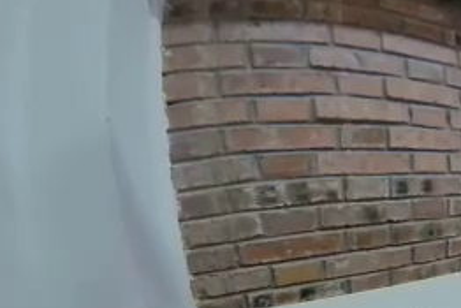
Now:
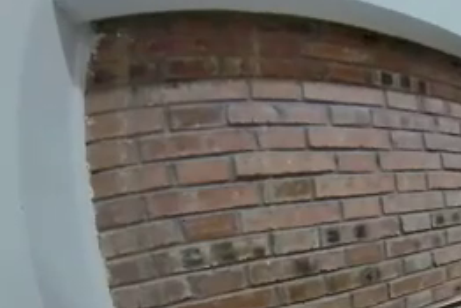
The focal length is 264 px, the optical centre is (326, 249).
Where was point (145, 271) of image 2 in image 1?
[217, 206]
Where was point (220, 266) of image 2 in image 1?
[293, 206]
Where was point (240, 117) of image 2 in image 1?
[321, 60]
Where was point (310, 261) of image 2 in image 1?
[379, 209]
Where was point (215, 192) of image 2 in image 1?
[294, 132]
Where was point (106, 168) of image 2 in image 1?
[183, 99]
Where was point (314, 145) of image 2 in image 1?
[390, 95]
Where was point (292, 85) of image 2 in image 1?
[372, 35]
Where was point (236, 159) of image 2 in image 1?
[316, 101]
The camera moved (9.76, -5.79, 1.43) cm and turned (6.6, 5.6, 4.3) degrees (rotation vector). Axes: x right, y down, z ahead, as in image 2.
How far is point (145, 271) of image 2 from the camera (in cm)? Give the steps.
Same point in image 1: (217, 206)
Lens distortion: too large to triangulate
Depth ≈ 48.1 cm
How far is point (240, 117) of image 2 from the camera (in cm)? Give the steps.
Same point in image 1: (321, 60)
Lens distortion: too large to triangulate
Depth ≈ 52.5 cm
